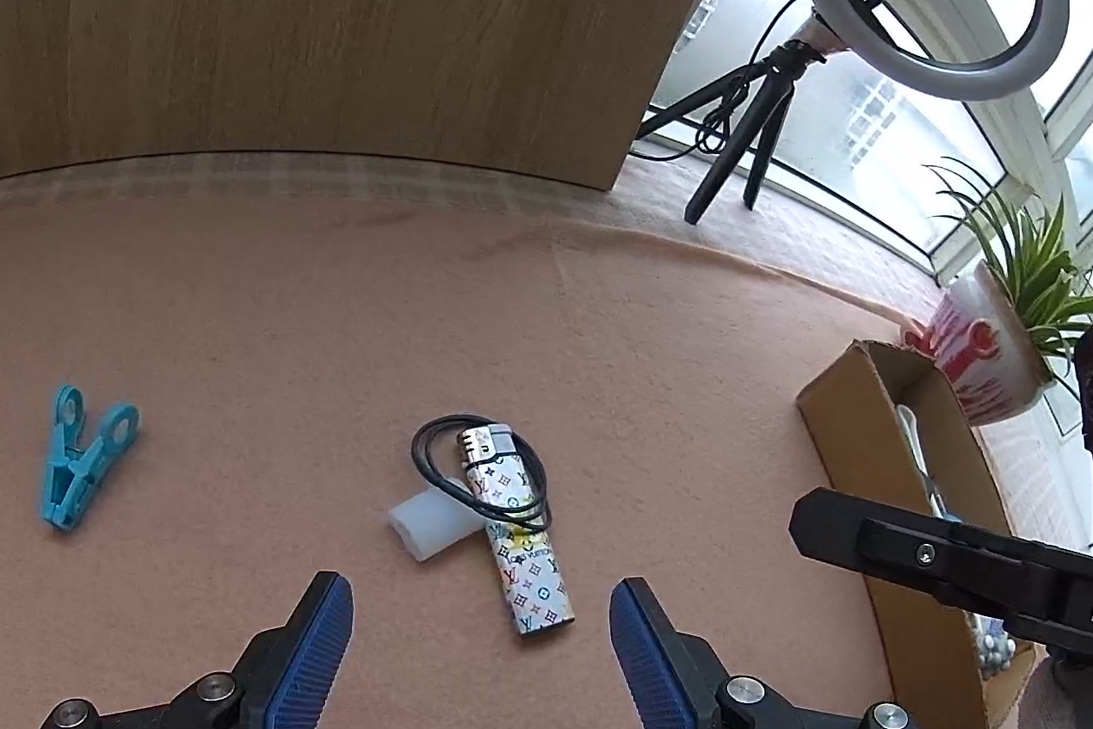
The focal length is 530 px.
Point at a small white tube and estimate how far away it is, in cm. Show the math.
Position in the image: (428, 522)
Edge pixels: (402, 541), (461, 503)
Apparent span = √((461 - 402)² + (541 - 503)²) = 70 px
Actual span ≈ 2.6 cm
Depth = focal length · actual span / apparent span = 530 · 2.6 / 70 = 19.7 cm
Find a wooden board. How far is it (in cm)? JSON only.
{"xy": [179, 55], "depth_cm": 20.6}
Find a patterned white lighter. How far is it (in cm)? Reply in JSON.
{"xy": [533, 587], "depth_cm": 19.1}
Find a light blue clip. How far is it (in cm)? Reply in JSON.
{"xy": [74, 471], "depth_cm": 15.0}
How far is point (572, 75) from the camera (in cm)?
28.5
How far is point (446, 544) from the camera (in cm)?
19.2
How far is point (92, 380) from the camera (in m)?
0.178
